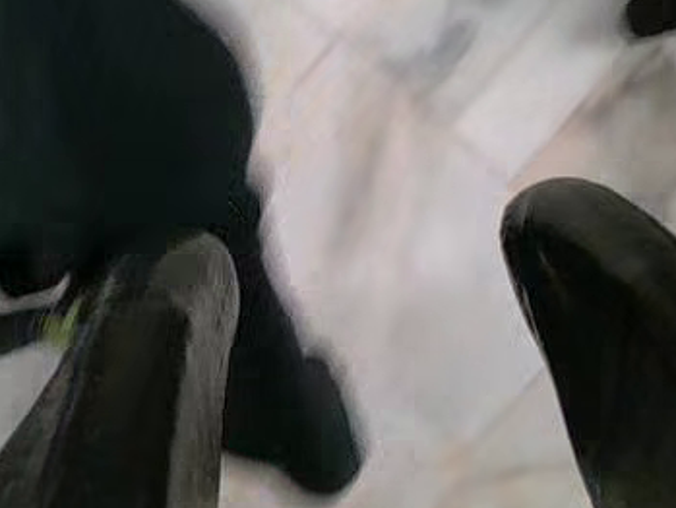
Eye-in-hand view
[request] How do the point at (436, 421) and the point at (533, 200) compare, which is closer to the camera?
[reply] point at (533, 200)
[request] which is deeper the point at (516, 264) or the point at (394, 256)
[reply] point at (394, 256)
[request] Give me the depth of the point at (128, 264). [cm] A rough figure will do. Just the number.
[reply] 8
[request] The point at (467, 501) — depth in cm? A rough figure will do. Just the number.
[reply] 99
[request] Report the point-to-point distance between the point at (516, 264) and the point at (533, 200). [cm] A rough figure will do. Just the number.
[reply] 1
[request] how far between the point at (405, 8) and the point at (467, 501)
[cm] A rough figure will do. Just the number.
[reply] 61
[request] how far away is the point at (405, 8) from the camera in this shot
[cm] A rough figure will do. Just the number.
[reply] 94
